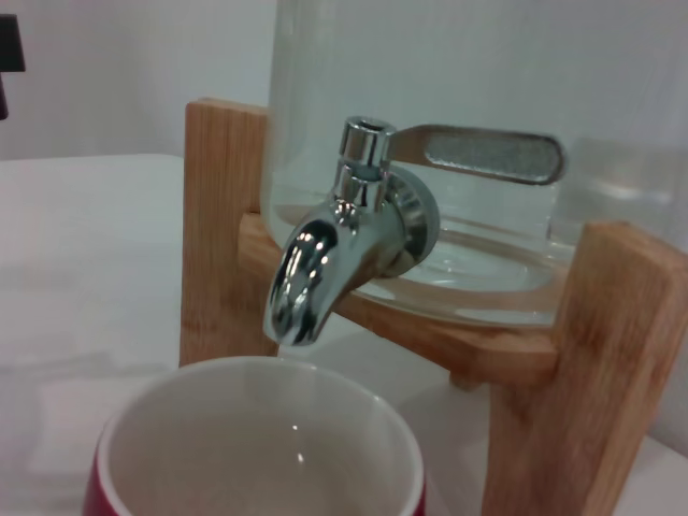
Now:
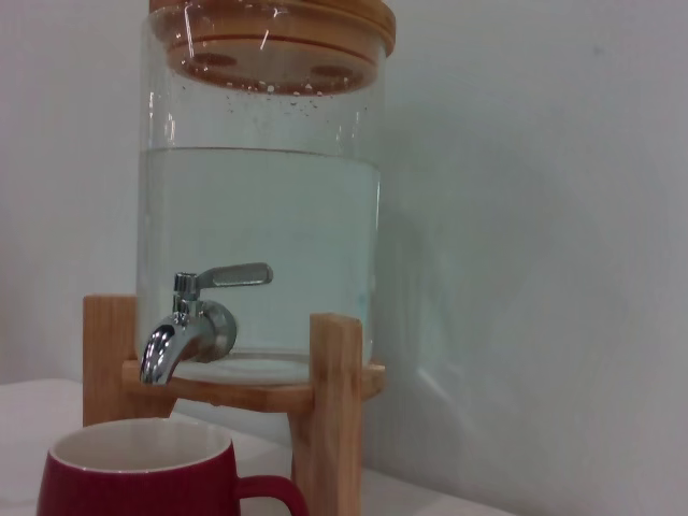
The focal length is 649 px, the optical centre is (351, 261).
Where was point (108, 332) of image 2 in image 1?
[221, 165]
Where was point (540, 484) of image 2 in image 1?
out of view
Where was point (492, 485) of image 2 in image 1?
out of view
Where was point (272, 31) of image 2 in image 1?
out of view
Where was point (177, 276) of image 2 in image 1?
[349, 127]
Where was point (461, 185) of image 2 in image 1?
out of view
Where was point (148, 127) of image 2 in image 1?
out of view
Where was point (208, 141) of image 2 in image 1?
out of view
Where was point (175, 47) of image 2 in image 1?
out of view
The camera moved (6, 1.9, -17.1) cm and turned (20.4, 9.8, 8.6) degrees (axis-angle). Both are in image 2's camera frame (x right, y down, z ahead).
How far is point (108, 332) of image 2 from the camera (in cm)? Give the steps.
Match in image 1: (221, 165)
Lens distortion: small
With the camera's turn undone = (221, 165) rotated by (-20.4, -9.8, -8.6) degrees = (100, 431)
Disparity in y = 431 - 332 = 99 px
Pixels from centre = 431 - 261 = 170 px
Depth = (focal length * move down - pixels from centre * move ahead) / disparity = (649 * 1.9 - 170 * (-17.1)) / 99 = (1233.1 - (-2907)) / 99 = 4140.1 / 99 = 41.8 cm
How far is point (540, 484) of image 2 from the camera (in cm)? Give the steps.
Match in image 1: out of view, so can't triangulate
Estimated depth ~ 45.2 cm
